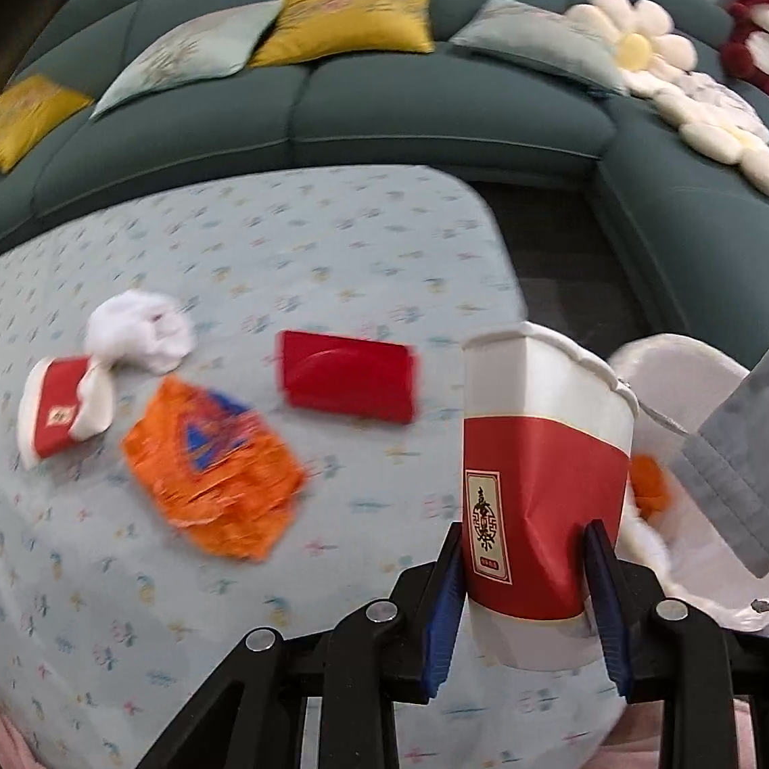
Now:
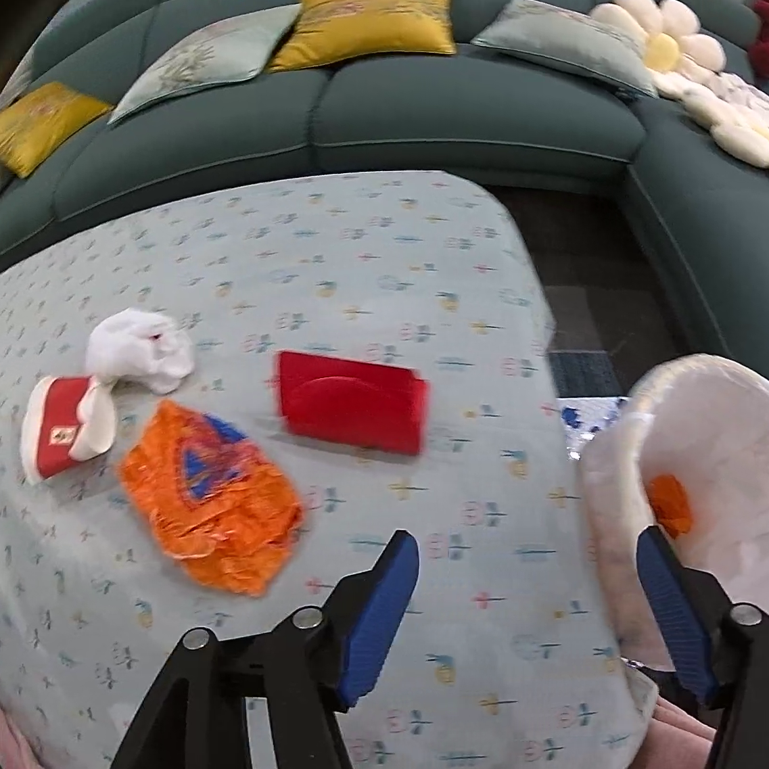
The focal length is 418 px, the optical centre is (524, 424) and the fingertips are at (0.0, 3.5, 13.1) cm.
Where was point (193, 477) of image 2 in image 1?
[196, 449]
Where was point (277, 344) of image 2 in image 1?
[275, 324]
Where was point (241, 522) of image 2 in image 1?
[245, 489]
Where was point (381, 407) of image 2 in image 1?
[377, 380]
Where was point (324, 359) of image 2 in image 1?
[322, 337]
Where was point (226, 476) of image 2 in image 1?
[229, 446]
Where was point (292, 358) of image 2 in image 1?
[292, 336]
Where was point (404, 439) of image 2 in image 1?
[398, 410]
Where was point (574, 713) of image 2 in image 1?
[566, 665]
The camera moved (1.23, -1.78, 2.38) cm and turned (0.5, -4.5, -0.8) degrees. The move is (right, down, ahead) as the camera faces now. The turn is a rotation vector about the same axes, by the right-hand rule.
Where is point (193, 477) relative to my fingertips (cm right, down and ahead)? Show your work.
Match in image 1: (196, 449)
Lens distortion: too large to triangulate
Depth ≈ 19.7 cm
Right of the camera ≈ -20.6 cm
Down from the camera ≈ 3.3 cm
Offset = (right, down, depth) - fingertips = (-20.6, 3.3, 19.7) - (0.0, 3.5, 13.1) = (-20.6, -0.2, 6.6) cm
Between the fingers? no
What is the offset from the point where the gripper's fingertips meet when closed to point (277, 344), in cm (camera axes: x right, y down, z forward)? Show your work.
Match in image 1: (275, 324)
Lens distortion: too large to triangulate
Depth ≈ 25.9 cm
Right of the camera ≈ -17.8 cm
Down from the camera ≈ -5.7 cm
Offset = (right, down, depth) - fingertips = (-17.8, -5.7, 25.9) - (0.0, 3.5, 13.1) = (-17.8, -9.2, 12.8) cm
Between the fingers? no
